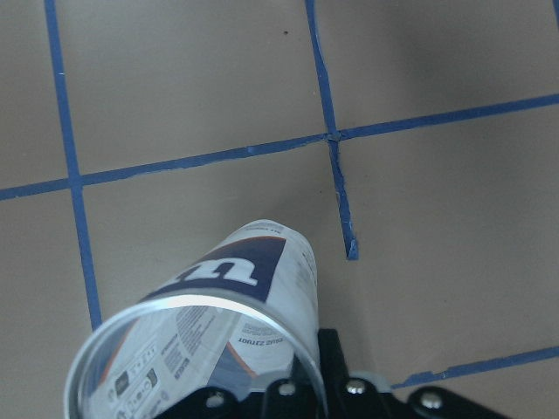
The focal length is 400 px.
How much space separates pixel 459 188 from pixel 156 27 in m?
0.328

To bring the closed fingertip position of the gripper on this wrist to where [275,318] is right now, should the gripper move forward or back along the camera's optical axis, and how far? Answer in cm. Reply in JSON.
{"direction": "back", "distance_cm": 2.9}

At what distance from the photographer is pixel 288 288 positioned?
156mm

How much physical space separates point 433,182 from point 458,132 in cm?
5.5

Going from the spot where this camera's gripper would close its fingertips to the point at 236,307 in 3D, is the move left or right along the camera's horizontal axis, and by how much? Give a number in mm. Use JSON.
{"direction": "left", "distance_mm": 27}

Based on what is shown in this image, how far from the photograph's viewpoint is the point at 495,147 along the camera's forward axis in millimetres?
388

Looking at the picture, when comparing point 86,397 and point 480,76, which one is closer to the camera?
point 86,397

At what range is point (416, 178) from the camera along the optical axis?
38.5 centimetres

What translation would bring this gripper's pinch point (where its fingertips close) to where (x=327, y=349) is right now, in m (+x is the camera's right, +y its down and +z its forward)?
(0.003, -0.009, -0.020)

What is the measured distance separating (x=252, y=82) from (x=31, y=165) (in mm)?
222

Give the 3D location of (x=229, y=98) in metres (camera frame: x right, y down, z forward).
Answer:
(-0.051, -0.105, 0.384)

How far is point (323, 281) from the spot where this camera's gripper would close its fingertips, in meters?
0.222

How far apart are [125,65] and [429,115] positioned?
0.294 metres

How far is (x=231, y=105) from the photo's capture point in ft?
1.259

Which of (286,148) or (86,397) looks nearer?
(86,397)

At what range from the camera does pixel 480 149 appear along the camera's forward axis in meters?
0.387

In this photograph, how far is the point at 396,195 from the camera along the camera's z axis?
38.4 cm

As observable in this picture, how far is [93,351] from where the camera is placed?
150mm

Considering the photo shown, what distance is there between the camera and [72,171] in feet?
1.243

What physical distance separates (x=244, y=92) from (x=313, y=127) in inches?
2.91

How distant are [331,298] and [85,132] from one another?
0.919 ft

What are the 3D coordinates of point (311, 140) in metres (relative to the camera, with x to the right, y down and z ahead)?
(0.027, -0.065, 0.385)

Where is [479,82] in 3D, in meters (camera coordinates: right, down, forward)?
(0.189, -0.122, 0.390)

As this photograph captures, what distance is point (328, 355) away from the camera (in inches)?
5.35
